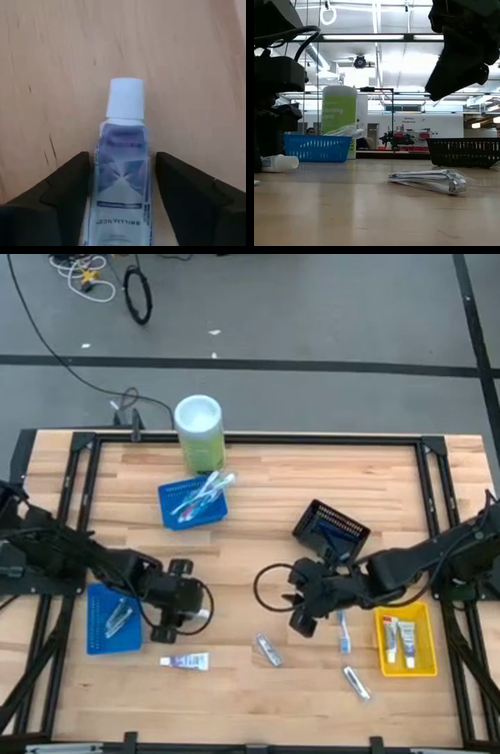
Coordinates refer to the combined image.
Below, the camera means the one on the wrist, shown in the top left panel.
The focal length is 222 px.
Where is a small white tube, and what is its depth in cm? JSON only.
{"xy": [121, 173], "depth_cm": 8.3}
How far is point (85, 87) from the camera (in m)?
0.10
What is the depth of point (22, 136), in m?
0.10
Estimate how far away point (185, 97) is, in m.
0.10
